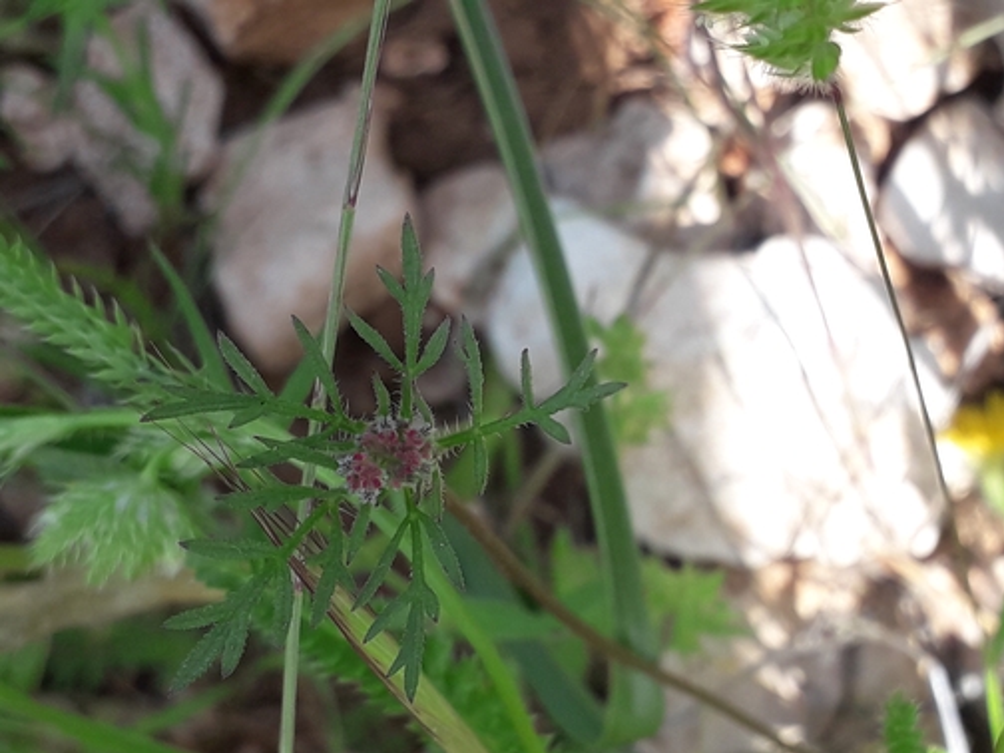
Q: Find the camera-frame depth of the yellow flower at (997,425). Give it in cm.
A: 29.8 cm
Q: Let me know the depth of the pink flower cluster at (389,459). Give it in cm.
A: 16.9 cm
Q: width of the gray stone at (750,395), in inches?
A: 2.8 in
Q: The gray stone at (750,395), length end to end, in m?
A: 0.105 m
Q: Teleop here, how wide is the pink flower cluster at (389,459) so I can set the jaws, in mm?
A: 11 mm
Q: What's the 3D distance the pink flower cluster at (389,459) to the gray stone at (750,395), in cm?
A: 16.2 cm
